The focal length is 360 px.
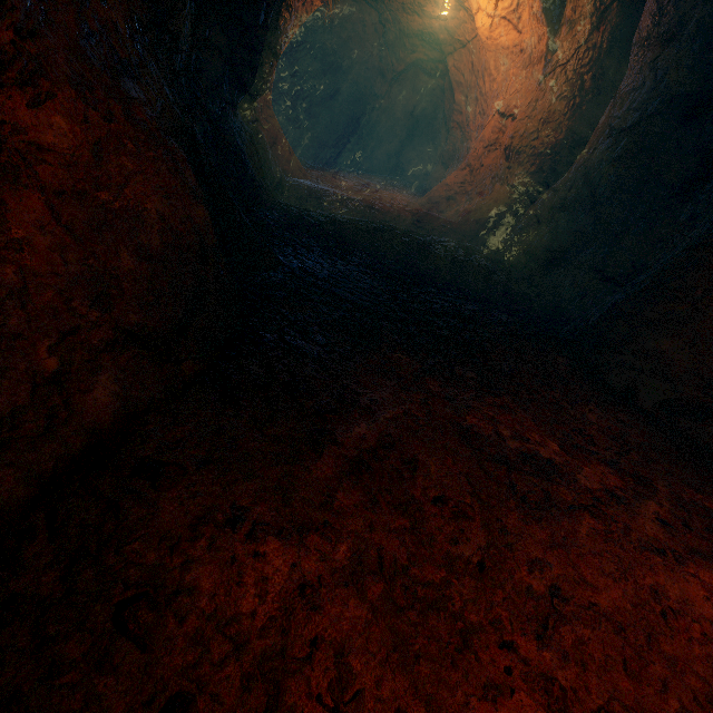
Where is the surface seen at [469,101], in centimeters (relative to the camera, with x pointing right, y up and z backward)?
(328, 739, -1034)

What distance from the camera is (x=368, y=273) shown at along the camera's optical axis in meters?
4.13

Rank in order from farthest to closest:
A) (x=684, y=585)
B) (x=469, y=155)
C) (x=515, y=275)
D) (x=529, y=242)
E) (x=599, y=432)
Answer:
(x=469, y=155)
(x=529, y=242)
(x=515, y=275)
(x=599, y=432)
(x=684, y=585)

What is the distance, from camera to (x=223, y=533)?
1239 mm

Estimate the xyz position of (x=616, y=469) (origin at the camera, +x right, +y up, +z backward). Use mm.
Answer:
(1645, -715, -2254)

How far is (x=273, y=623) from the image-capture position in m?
1.09

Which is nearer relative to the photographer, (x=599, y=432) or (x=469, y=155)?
(x=599, y=432)

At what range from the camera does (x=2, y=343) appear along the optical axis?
1.07 metres

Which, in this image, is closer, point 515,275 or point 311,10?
point 515,275

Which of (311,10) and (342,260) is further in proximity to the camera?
(311,10)

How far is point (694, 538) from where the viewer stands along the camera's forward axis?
1.89 meters

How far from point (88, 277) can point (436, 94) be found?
14371 millimetres

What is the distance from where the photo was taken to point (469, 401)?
2406mm

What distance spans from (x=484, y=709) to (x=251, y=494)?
1004 mm

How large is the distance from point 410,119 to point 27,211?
14591 mm

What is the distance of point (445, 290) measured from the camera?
4.47 metres

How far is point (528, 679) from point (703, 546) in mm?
1406

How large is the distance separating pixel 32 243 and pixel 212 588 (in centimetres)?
125

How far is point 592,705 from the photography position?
115 cm

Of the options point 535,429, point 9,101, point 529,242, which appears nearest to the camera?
point 9,101

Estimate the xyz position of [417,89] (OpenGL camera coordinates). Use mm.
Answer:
(2069, 9092, -12148)

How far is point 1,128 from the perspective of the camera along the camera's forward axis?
109 centimetres

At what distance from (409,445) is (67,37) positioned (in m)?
2.27
